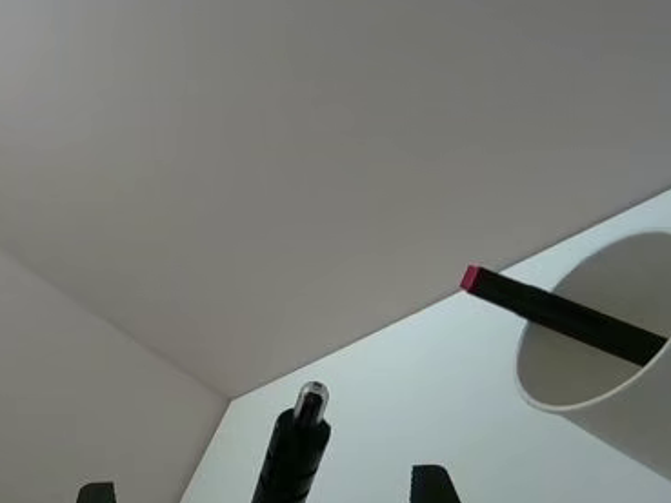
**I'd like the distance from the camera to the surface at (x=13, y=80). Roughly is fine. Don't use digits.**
Sixty-five centimetres

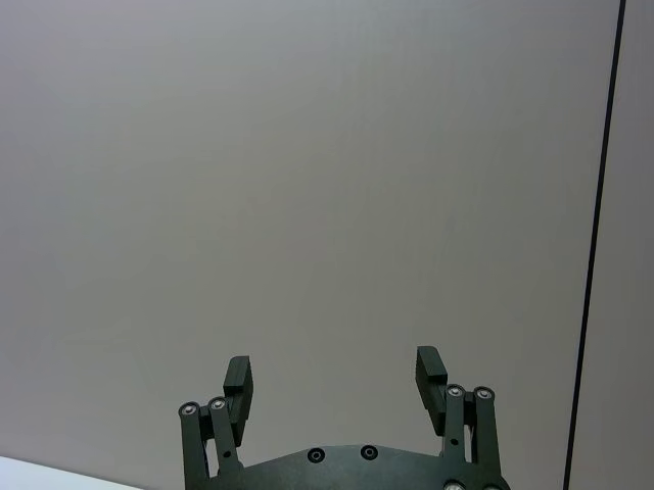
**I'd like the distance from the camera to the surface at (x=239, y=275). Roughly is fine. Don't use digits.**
Thirty-nine centimetres

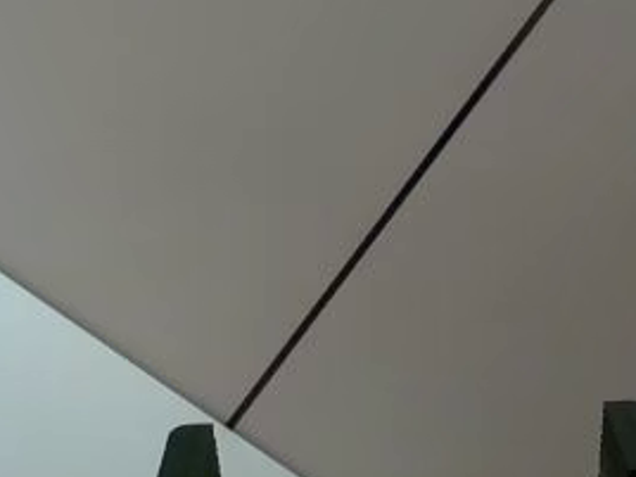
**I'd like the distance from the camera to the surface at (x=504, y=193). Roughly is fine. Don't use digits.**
Forty-one centimetres

